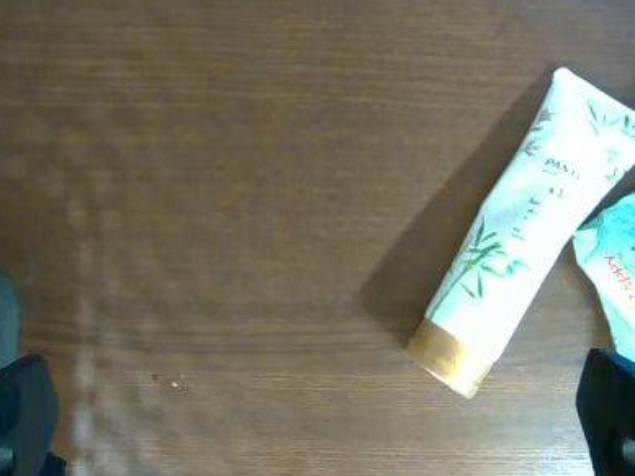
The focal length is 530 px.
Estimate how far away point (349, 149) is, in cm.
35.5
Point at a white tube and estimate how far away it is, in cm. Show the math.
Pixel: (589, 138)
Edge pixels: (420, 362), (613, 98)
Apparent span = sqrt((613 - 420)^2 + (362 - 98)^2) = 327 px
Actual span: about 21.0 cm
Depth = focal length * actual span / apparent span = 530 * 21.0 / 327 = 34.0 cm
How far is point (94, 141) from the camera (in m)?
0.353
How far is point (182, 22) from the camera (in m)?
0.356
